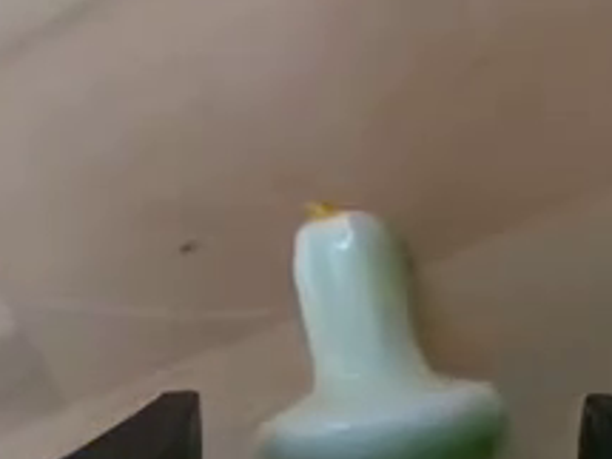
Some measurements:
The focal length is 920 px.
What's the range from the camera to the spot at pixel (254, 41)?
12 centimetres
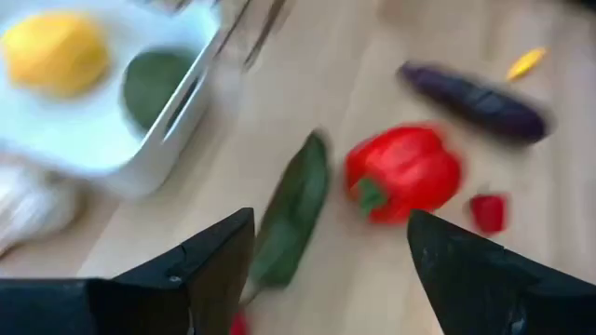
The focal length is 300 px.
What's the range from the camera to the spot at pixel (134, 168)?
17 centimetres
